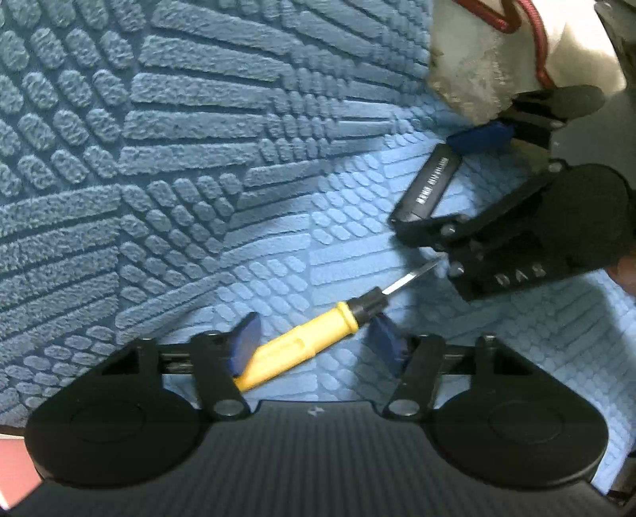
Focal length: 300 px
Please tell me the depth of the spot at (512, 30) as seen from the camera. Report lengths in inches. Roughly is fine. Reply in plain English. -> Roughly 5 inches.
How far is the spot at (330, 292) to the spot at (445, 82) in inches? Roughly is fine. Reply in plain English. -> My estimate is 7 inches.
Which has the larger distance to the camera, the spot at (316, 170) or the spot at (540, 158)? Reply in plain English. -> the spot at (540, 158)
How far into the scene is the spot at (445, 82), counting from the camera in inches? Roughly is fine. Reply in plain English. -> Roughly 8 inches from the viewpoint.
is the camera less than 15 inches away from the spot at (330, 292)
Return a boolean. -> true
